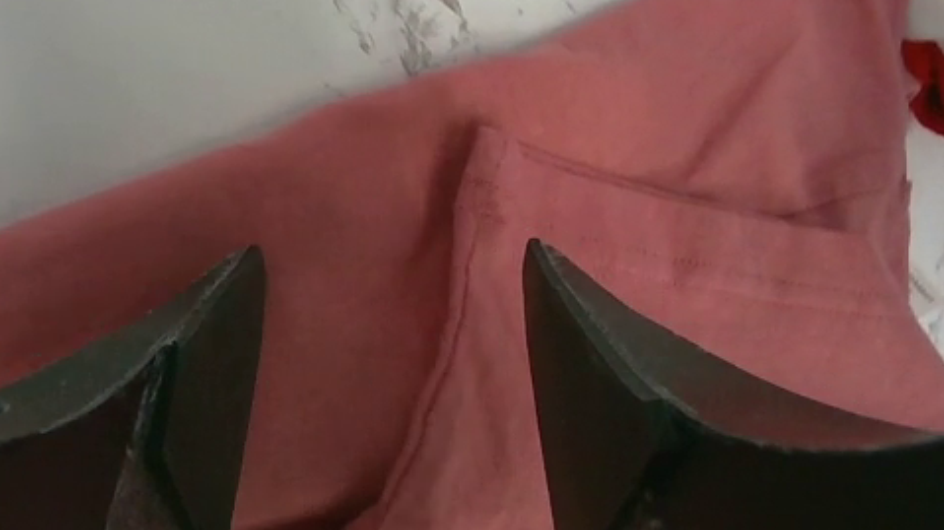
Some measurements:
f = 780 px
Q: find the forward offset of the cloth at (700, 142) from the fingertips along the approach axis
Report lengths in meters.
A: ~0.060 m.
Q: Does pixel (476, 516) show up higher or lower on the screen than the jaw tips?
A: Lower.
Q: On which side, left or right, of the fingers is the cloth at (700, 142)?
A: Right.
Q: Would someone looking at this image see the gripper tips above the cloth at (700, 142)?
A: No.
